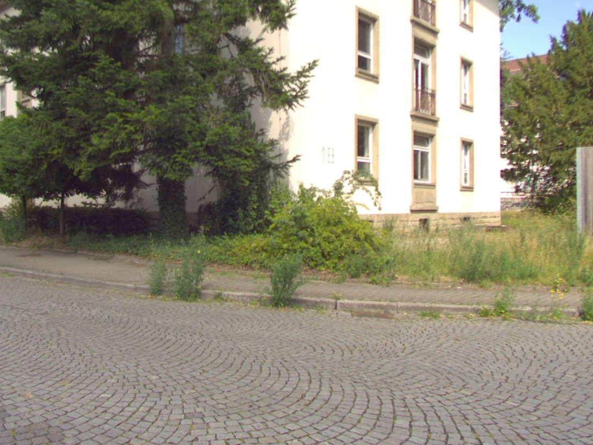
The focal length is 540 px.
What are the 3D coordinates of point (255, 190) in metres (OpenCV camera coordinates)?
(-1.25, -0.92, 16.10)

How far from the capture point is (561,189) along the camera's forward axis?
31.5 metres

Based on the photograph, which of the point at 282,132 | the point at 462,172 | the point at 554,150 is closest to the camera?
the point at 282,132

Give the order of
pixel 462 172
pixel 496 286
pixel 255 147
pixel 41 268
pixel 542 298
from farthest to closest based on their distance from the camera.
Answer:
pixel 462 172, pixel 255 147, pixel 41 268, pixel 496 286, pixel 542 298

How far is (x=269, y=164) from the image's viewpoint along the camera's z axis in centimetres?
1432

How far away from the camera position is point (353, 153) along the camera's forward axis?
1792 centimetres

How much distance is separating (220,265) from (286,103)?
3.91 m

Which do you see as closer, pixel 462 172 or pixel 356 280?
pixel 356 280

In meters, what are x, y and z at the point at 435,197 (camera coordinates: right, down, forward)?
(5.41, -0.99, 22.69)

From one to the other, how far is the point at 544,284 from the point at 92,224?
1486 centimetres

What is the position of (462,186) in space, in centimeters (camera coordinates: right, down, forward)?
(699, -158, 2471)

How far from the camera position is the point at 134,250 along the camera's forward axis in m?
12.9

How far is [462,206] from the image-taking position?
24.8 meters

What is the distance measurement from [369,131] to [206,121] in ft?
26.9

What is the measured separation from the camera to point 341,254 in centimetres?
1091

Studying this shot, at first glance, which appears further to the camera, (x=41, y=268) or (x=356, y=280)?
(x=41, y=268)

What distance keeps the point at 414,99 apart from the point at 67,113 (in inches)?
533

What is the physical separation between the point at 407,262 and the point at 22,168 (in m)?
9.11

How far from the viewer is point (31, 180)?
12.2 meters

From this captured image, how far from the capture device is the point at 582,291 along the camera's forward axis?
1030 centimetres

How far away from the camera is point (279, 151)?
1552 centimetres

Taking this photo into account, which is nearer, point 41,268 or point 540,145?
point 41,268

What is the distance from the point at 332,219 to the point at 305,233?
2.03 feet
